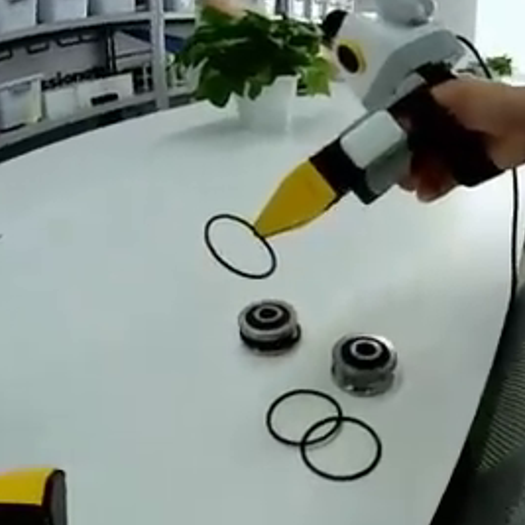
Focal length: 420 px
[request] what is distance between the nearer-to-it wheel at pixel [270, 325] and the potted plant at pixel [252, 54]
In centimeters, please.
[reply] 73.3 cm.
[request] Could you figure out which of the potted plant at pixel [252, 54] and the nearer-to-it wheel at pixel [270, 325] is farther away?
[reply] The potted plant.
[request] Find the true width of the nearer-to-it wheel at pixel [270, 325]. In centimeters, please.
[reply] 4.2 cm.
